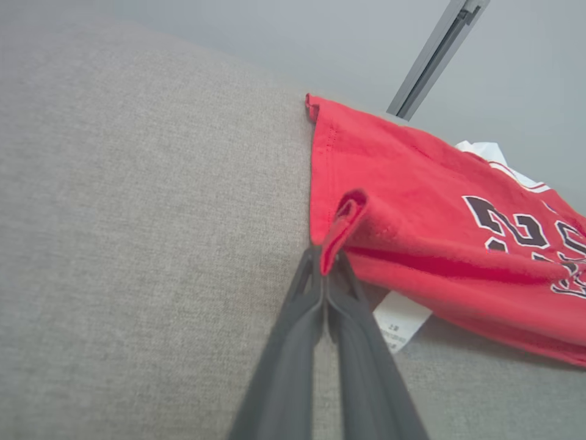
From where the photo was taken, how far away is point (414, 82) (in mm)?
624

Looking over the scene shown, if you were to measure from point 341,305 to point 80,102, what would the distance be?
21.2 centimetres

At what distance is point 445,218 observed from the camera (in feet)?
0.72

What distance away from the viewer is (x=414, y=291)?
5.05 inches

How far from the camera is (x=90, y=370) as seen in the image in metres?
0.12

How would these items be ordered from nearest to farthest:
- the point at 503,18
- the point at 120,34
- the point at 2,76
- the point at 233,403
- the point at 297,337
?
1. the point at 297,337
2. the point at 233,403
3. the point at 2,76
4. the point at 120,34
5. the point at 503,18

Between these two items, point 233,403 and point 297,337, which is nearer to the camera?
point 297,337

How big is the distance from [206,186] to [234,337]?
0.09 m

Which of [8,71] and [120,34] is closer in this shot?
[8,71]

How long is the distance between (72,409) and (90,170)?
11.1 centimetres

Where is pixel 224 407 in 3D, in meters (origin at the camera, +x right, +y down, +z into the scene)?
(-0.026, 0.072, 0.121)

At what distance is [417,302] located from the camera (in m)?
0.13

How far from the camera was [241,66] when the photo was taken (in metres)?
0.32

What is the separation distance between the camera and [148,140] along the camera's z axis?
0.632 feet

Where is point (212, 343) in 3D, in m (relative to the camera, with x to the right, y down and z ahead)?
(-0.034, 0.052, 0.133)

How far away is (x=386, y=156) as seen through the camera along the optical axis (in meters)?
0.25

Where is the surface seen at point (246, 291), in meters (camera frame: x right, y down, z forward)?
(-0.022, 0.035, 0.150)

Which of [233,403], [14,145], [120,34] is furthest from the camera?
[120,34]

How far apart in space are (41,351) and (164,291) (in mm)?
45

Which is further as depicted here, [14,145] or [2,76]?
[2,76]

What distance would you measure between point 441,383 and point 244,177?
0.533ft

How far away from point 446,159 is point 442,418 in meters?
0.22

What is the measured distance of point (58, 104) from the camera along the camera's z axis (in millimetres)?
191
